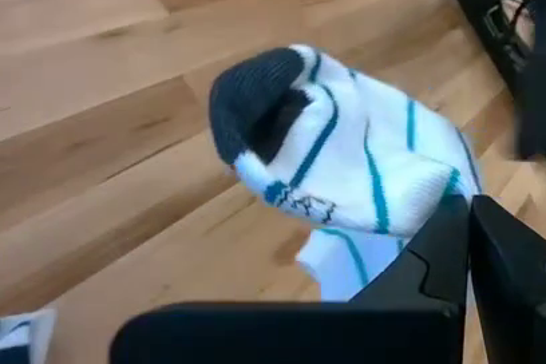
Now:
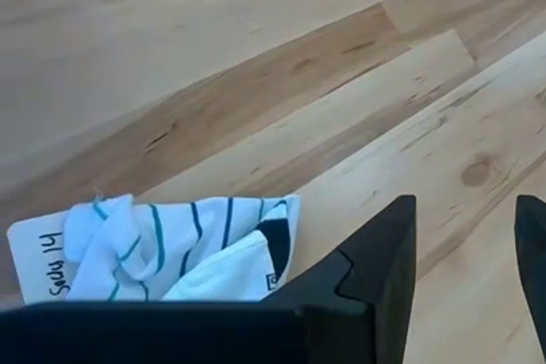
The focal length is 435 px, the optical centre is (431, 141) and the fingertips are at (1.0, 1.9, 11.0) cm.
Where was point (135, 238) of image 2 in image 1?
out of view
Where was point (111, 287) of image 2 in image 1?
out of view
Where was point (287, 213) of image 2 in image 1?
[29, 336]
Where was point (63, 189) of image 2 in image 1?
out of view
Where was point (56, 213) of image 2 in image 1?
out of view
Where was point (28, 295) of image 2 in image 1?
out of view
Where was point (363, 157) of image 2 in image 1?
[154, 246]
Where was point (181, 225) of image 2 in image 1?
out of view
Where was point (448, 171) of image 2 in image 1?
[260, 252]
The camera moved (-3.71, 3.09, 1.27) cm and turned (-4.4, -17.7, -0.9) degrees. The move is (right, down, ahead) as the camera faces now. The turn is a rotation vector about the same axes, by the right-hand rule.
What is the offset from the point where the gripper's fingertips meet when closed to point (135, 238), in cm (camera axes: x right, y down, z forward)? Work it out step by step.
Same point in image 1: out of view, so can't triangulate
Depth by eye ≈ 22.1 cm
Right of the camera ≈ -15.2 cm
Down from the camera ≈ 5.0 cm
From the fingertips = (right, down, depth) - fingertips = (-15.2, 5.0, 22.1) - (1.0, 1.9, 11.0) = (-16.2, 3.1, 11.1) cm
If I closed now, would that point be between the fingertips? no
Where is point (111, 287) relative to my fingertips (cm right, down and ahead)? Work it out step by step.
Same point in image 1: out of view, so can't triangulate
Depth by eye ≈ 20.7 cm
Right of the camera ≈ -15.4 cm
Down from the camera ≈ 7.0 cm
From the fingertips = (right, down, depth) - fingertips = (-15.4, 7.0, 20.7) - (1.0, 1.9, 11.0) = (-16.4, 5.1, 9.7) cm
If I closed now, would that point be between the fingertips? no
